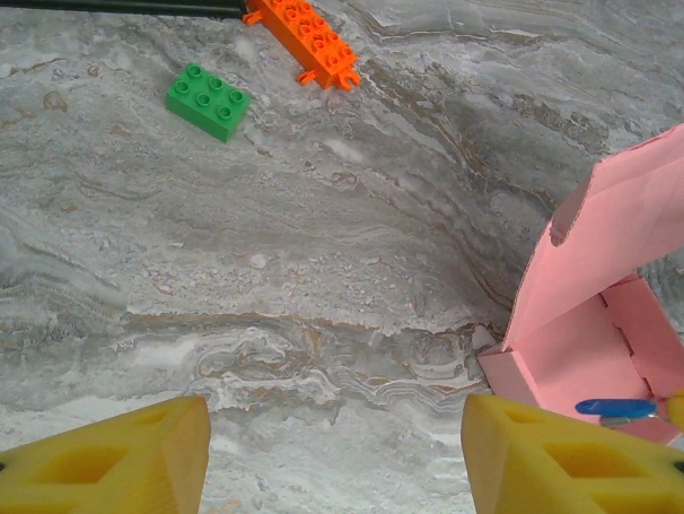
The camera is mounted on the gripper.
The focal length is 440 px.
fingertips to the studded orange plastic brick at 275,5 (inches; use signs: + is right and up and forward): [-2, +4, +13]
gripper tip distance to the green brick at 201,98 (inches): 10
